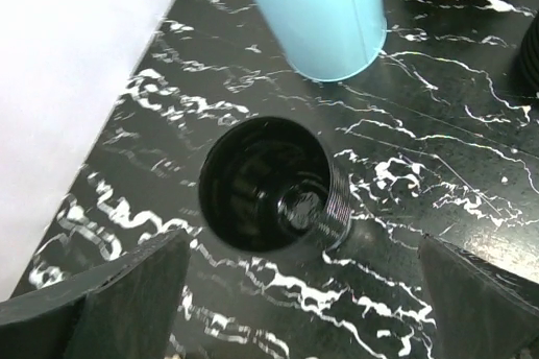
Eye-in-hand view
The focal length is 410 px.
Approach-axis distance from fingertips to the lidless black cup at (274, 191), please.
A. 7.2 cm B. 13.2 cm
B. 13.2 cm
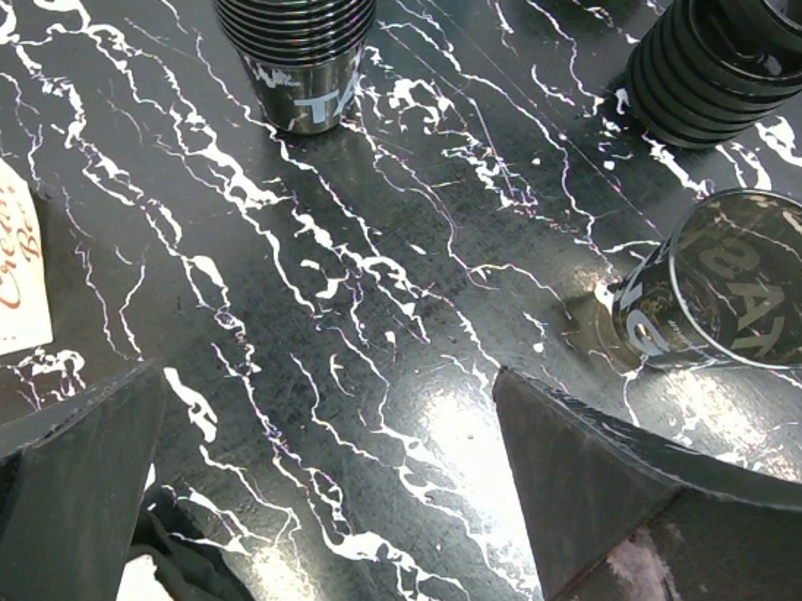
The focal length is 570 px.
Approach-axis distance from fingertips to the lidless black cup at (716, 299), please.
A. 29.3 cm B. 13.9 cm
B. 13.9 cm
